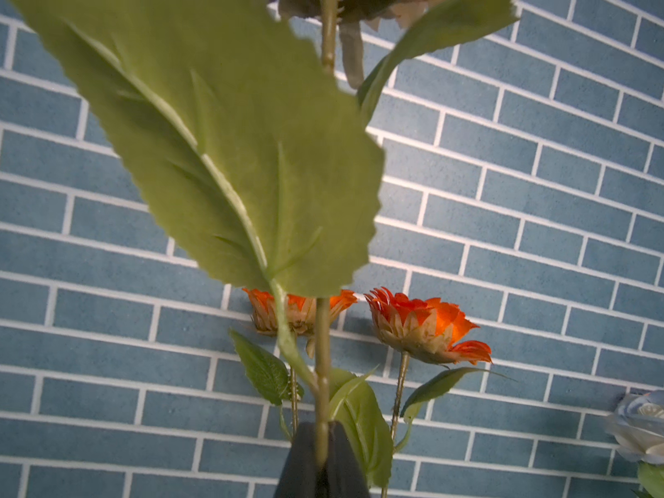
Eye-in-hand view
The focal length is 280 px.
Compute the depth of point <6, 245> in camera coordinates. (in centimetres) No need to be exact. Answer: Depth: 24cm.
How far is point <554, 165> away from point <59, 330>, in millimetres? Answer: Best guess: 549mm.
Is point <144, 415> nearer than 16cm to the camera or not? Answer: no
